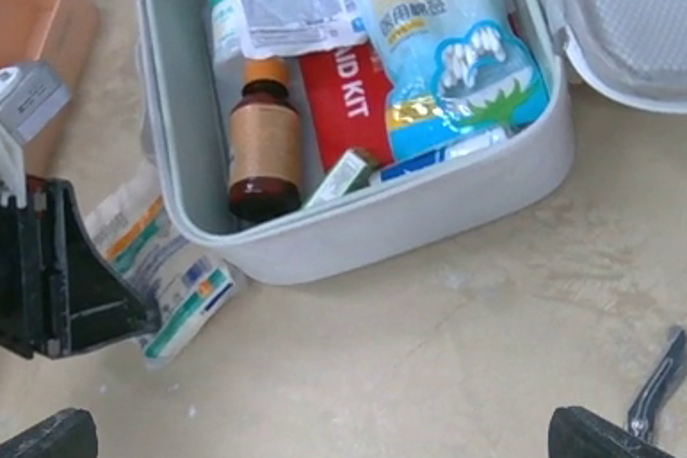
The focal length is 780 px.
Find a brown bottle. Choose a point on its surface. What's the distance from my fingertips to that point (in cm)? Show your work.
Where the fingertips would meet: at (320, 422), depth ≈ 15.0 cm
Brown bottle: at (266, 116), depth ≈ 46.7 cm
Ahead = object depth - fingertip depth = 46.7 - 15.0 = 31.7 cm
Right of the fingertips ≈ -3.7 cm
Down from the fingertips ≈ -15.2 cm
Straight-line distance = √(ahead² + right² + down²) = √(31.7² + (-3.7)² + (-15.2)²) = 35.3 cm
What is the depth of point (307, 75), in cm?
49.4
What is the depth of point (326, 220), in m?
0.403
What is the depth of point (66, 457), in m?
0.133
